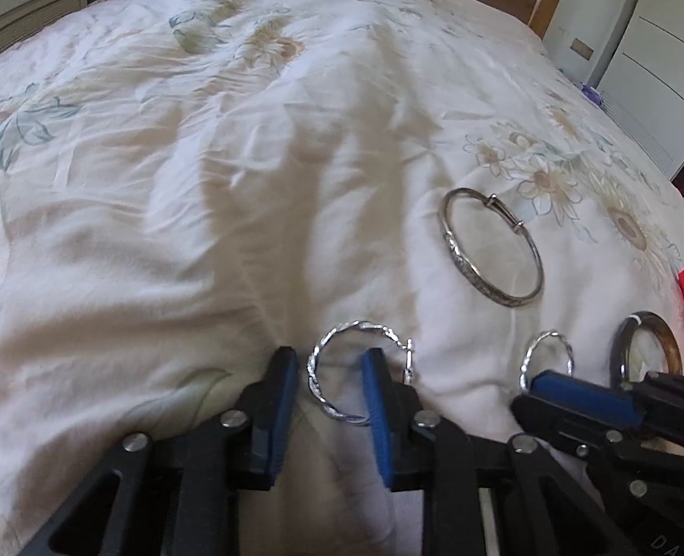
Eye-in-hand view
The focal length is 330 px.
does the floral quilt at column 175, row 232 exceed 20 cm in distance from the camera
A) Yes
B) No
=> B)
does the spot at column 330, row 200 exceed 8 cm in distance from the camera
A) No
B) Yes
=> B)
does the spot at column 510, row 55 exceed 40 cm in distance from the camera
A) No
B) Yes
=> B)
